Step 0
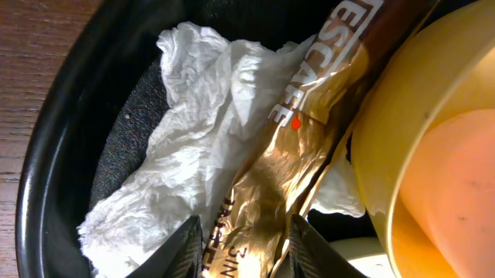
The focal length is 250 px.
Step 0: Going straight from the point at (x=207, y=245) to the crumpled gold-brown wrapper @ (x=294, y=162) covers two inches.
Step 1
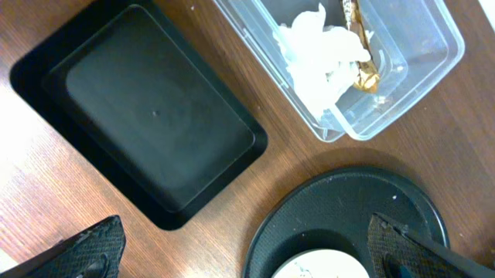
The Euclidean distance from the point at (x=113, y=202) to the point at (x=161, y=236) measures three inches.
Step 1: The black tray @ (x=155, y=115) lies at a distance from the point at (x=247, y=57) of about six inches.
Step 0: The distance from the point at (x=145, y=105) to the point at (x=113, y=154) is one inch.
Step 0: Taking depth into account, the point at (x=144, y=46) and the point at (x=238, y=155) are two inches apart.
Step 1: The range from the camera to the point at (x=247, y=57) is fourteen inches.
